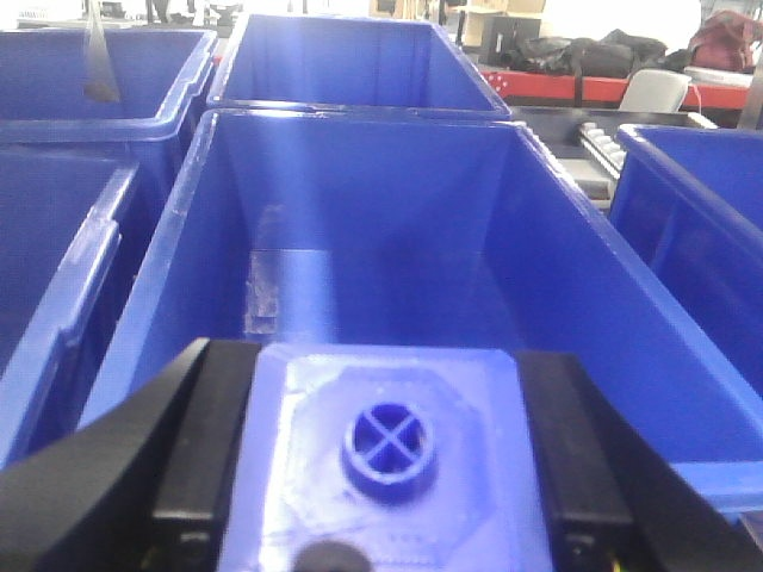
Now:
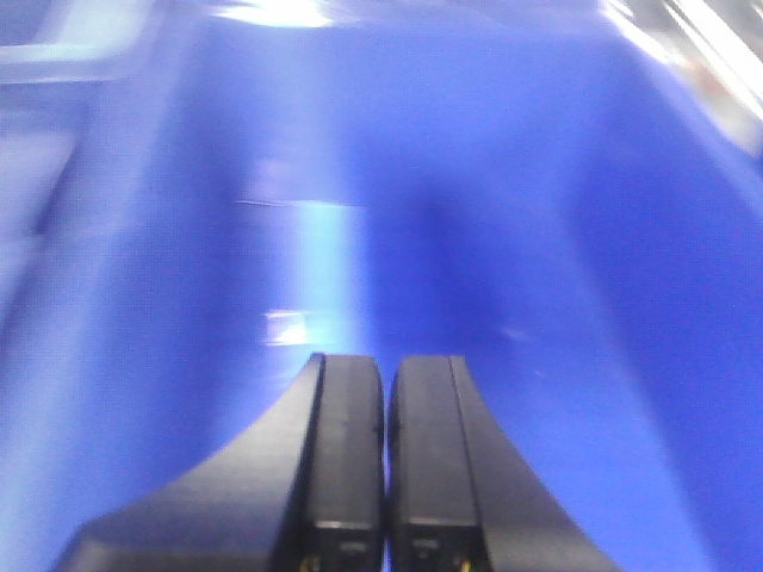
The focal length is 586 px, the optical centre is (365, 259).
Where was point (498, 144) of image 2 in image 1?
[431, 201]
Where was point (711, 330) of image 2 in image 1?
[570, 301]
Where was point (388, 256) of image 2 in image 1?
[356, 284]
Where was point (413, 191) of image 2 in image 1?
[373, 238]
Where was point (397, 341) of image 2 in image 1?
[365, 336]
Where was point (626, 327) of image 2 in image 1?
[528, 320]
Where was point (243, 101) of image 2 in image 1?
[252, 174]
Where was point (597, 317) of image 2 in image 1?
[509, 317]
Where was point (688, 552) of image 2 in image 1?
hidden
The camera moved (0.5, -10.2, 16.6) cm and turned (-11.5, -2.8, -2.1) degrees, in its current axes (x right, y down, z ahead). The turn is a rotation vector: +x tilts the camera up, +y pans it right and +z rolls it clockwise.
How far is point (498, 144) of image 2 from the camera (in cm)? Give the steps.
Same point in image 1: (431, 201)
Lens distortion: small
With the camera's turn undone = (431, 201) rotated by (11.5, 2.8, 2.1) degrees = (468, 80)
Shift in y = 80 - 144 = -64 px
Pixels from centre = 80 - 259 = -179 px
Depth = (focal length * move down - pixels from centre * move ahead) / shift = (586 * (-10.2) - (-179) * 16.6) / (-64) = (-5977.2 - (-2971.4)) / (-64) = -3005.8 / (-64) = 47.0 cm
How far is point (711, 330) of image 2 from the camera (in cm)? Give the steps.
Same point in image 1: (570, 301)
Lens distortion: small
With the camera's turn undone = (570, 301) rotated by (11.5, 2.8, 2.1) degrees = (604, 191)
Shift in y = 191 - 330 = -139 px
Pixels from centre = 191 - 259 = -68 px
Depth = (focal length * move down - pixels from centre * move ahead) / shift = (586 * (-10.2) - (-68) * 16.6) / (-139) = (-5977.2 - (-1128.8)) / (-139) = -4848.4 / (-139) = 34.9 cm
